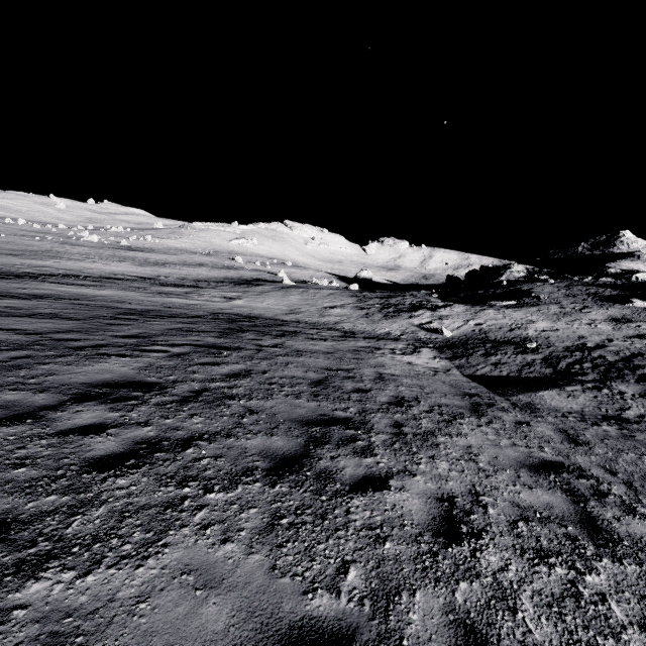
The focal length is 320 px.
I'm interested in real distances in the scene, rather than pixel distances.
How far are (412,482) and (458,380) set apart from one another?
8953mm

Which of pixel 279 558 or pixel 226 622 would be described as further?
pixel 279 558

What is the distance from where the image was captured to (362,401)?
7.66m

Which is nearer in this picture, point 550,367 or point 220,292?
point 550,367

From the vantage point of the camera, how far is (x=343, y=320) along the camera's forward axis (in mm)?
22672

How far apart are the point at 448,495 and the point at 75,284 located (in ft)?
86.6

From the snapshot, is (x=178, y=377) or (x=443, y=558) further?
(x=178, y=377)

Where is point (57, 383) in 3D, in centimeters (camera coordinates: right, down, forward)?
(-501, 113, 609)

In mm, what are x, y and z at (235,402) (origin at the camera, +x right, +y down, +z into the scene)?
(-1752, 1590, 6480)

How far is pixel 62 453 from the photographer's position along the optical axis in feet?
13.2

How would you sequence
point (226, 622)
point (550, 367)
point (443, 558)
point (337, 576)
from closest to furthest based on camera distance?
1. point (226, 622)
2. point (337, 576)
3. point (443, 558)
4. point (550, 367)

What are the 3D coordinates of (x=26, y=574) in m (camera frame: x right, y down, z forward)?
(-2.28, 1.93, 2.48)

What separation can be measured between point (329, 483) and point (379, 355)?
32.6 feet

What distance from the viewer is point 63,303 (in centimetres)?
1487

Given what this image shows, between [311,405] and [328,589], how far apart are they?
13.8ft

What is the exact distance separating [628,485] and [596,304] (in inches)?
1320

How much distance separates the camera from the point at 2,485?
3.37 m

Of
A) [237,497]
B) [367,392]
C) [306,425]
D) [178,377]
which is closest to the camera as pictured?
[237,497]

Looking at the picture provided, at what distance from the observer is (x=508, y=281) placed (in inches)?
1891

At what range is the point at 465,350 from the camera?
17.9m

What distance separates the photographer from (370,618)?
256cm

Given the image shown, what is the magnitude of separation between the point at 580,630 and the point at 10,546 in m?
4.88

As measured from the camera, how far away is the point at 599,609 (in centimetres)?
302
